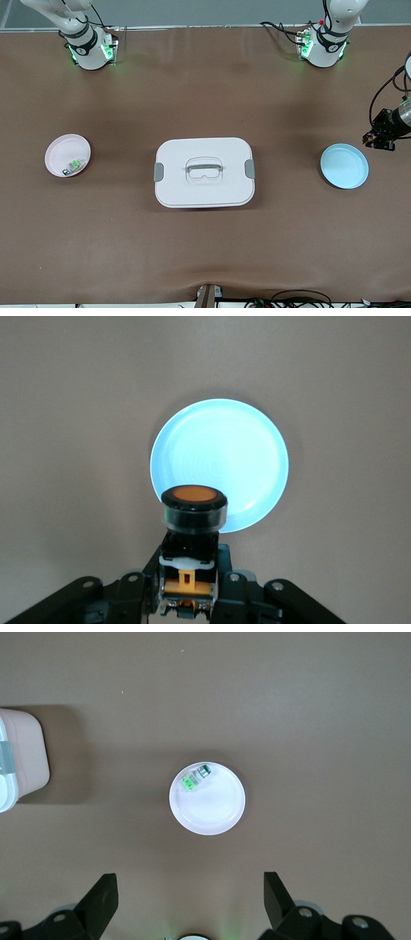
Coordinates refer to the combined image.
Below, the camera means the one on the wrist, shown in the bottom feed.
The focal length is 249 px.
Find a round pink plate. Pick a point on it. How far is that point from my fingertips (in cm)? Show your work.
Where the fingertips would meet: pixel (190, 877), depth ≈ 16.4 cm
Round pink plate: pixel (206, 798), depth ≈ 61.5 cm
Ahead = object depth - fingertip depth = 61.5 - 16.4 = 45.1 cm
Right of the fingertips ≈ 1.1 cm
Down from the fingertips ≈ -3.1 cm
Straight-line distance = √(ahead² + right² + down²) = √(45.1² + 1.1² + (-3.1)²) = 45.2 cm
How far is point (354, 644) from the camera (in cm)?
50.1
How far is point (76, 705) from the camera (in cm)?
60.2
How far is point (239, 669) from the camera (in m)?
0.539
